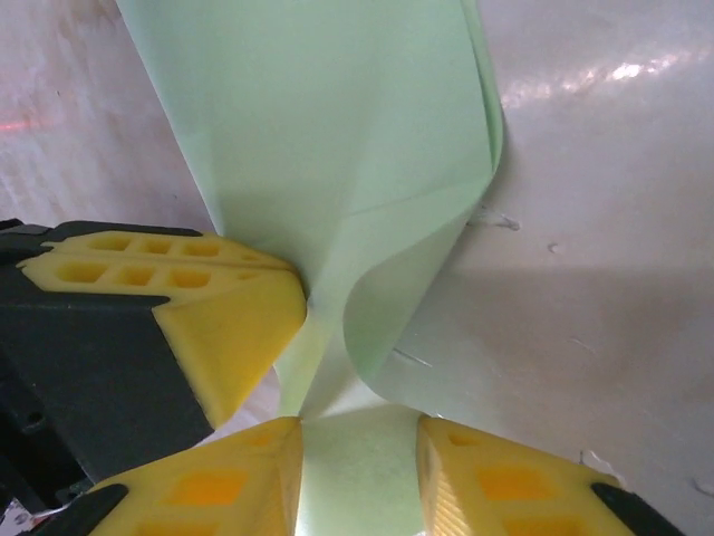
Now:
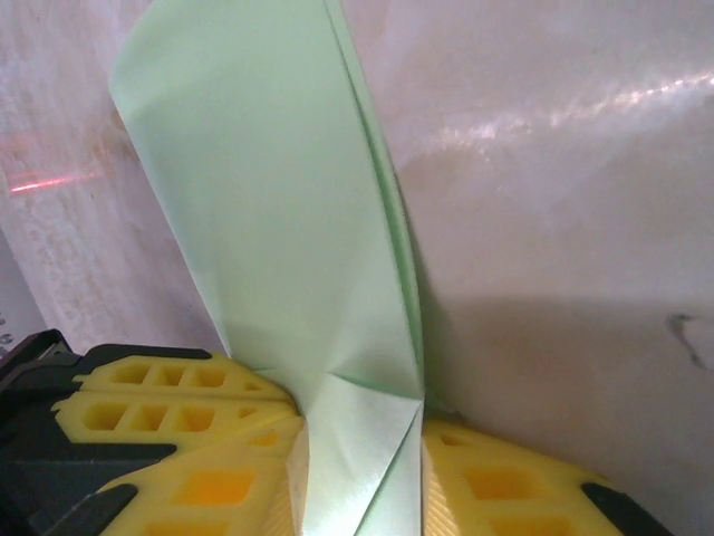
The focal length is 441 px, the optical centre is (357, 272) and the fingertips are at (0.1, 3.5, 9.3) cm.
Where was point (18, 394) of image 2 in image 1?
out of view
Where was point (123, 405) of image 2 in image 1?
[103, 265]
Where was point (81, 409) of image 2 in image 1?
[53, 266]
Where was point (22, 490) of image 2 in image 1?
out of view
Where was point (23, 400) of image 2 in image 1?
out of view
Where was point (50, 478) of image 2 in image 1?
[18, 324]
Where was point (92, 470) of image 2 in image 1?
[69, 315]
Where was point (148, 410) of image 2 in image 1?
[133, 270]
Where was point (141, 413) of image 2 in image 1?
[124, 272]
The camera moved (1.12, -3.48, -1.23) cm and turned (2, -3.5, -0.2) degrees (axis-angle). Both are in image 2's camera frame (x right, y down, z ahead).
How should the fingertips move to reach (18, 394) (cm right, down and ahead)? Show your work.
In image 1: out of view, so can't triangulate
Depth ≈ 12.2 cm
Right of the camera = (x - centre x) * depth / focal length = (18 - 357) * 12.2 / 441 = -9.4 cm
Down from the camera = (y - centre y) * depth / focal length = (394 - 272) * 12.2 / 441 = 3.4 cm
From the fingertips = (right, down, depth) - fingertips = (-9.4, 3.4, 12.2) - (0.1, 3.5, 9.3) = (-9.5, -0.1, 2.9) cm
Between the fingers? no
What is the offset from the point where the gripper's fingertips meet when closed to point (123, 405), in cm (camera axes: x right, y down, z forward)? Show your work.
In image 1: (103, 265)
Lens distortion: small
Corrected for the turn = (103, 265) rotated by (-2, 3.5, 0.2) degrees = (138, 280)
Parallax in y = 280 - 405 = -125 px
Pixels from centre = 280 - 272 = 8 px
Depth = (focal length * move down - pixels from centre * move ahead) / parallax = (441 * (-3.48) - 8 * (-1.23)) / (-125) = (-1534.68 - (-9.84)) / (-125) = -1524.84 / (-125) = 12.2 cm
Right of the camera = (x - centre x) * depth / focal length = (123 - 357) * 12.2 / 441 = -6.5 cm
Down from the camera = (y - centre y) * depth / focal length = (405 - 272) * 12.2 / 441 = 3.7 cm
From the fingertips = (right, down, depth) - fingertips = (-6.5, 3.7, 12.2) - (0.1, 3.5, 9.3) = (-6.6, 0.2, 2.9) cm
Between the fingers? no
